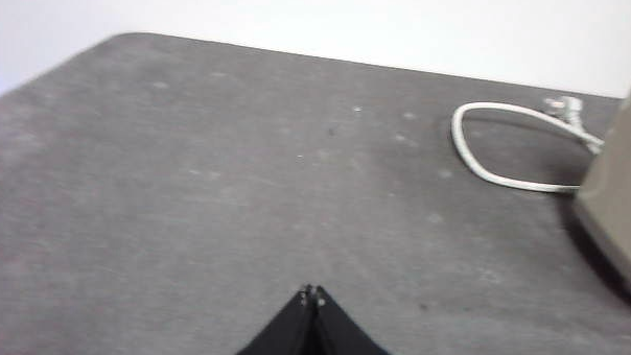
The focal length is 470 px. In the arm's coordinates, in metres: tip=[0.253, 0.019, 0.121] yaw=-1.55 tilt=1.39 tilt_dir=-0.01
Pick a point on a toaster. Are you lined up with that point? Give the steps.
Toaster: at (612, 207)
Going straight down, the gripper lands: below the picture
Error right in the picture ≈ 0.229 m
Error up in the picture ≈ 0.196 m
Picture right, in the arm's axes = (cos(yaw), sin(yaw)) = (cos(-1.55), sin(-1.55)) = (0.021, -1.000)
Picture up, in the arm's axes = (-sin(yaw), cos(yaw)) = (1.000, 0.021)
Move = error right × picture right + error up × picture up = 0.229 × (0.021, -1.000) + 0.196 × (1.000, 0.021) = (0.201, -0.225) m
Target = tip + move = (0.253, 0.019) + (0.201, -0.225) = (0.454, -0.206) m
Distance to move = √(0.201² + (-0.225)²) = 0.302 m
Lined up (within 0.02 m)? 0.302 ≥ 0.02, so no
